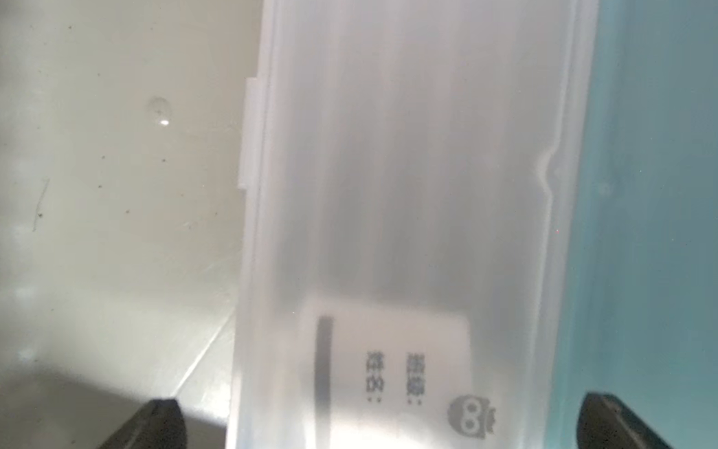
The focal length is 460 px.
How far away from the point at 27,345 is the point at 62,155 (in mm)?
54

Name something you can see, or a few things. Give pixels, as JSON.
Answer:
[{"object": "frosted clear plastic pencil case", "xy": [409, 186]}]

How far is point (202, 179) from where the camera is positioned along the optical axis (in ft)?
0.426

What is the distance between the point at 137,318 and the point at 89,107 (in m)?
0.057

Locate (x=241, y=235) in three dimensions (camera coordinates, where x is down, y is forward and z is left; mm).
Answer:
(2, 130, 32)

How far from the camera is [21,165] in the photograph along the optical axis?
0.139 m

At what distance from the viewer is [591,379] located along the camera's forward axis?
0.117 m

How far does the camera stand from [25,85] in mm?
135

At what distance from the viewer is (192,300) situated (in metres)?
0.136

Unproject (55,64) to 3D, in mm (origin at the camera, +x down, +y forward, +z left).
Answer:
(-42, 132, 85)

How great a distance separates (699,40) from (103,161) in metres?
0.156

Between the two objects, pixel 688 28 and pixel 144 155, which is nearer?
pixel 688 28

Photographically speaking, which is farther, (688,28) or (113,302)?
(113,302)

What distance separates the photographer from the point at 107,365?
0.472 ft

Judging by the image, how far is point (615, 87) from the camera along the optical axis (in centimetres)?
10.7

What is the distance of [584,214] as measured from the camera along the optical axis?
11.2 cm

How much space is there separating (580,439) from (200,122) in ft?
0.380

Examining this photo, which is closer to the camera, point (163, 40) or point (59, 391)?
point (163, 40)
